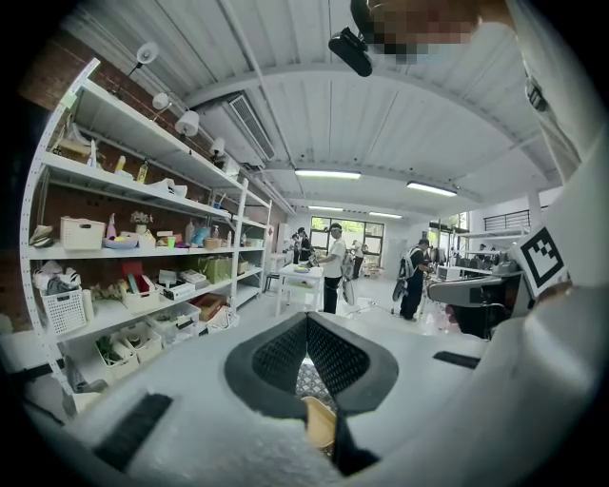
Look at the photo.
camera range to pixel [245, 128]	158.0 cm
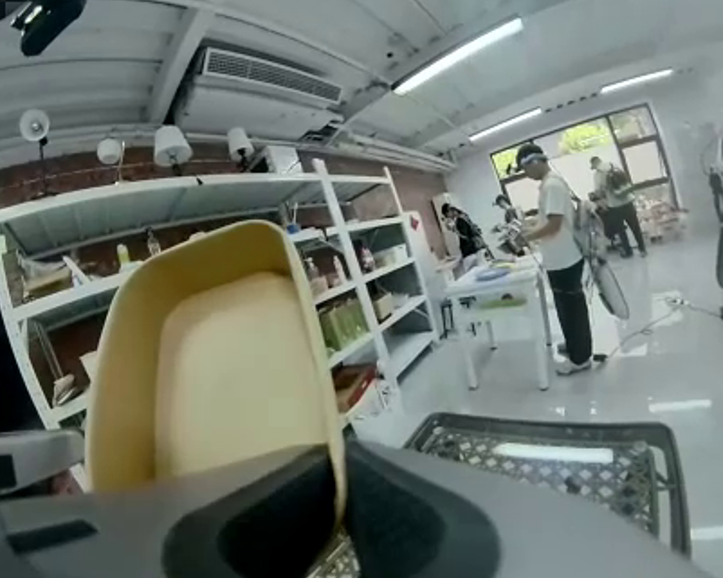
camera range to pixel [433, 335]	292.3 cm
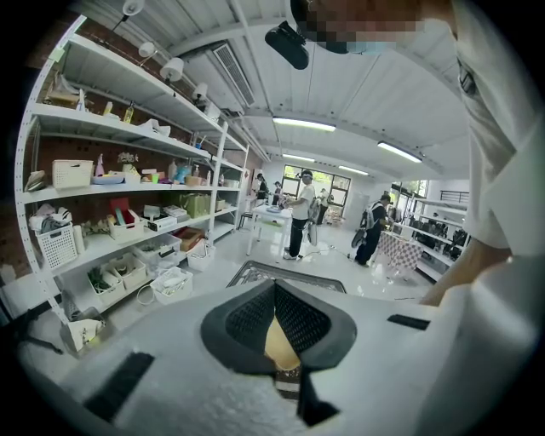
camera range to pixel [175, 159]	158.5 cm
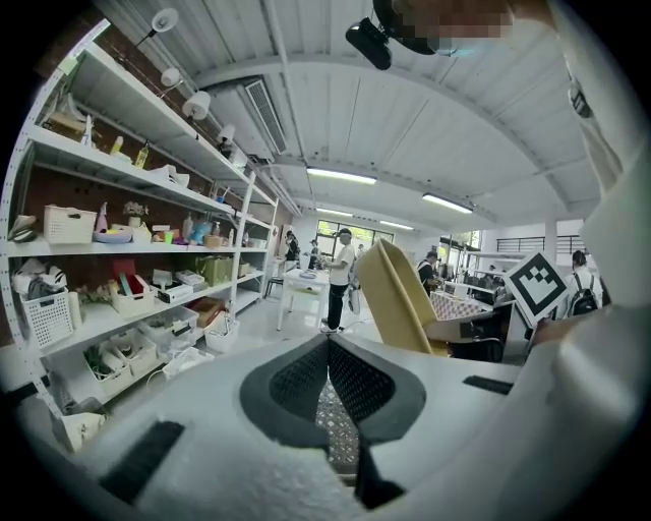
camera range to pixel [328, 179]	354.2 cm
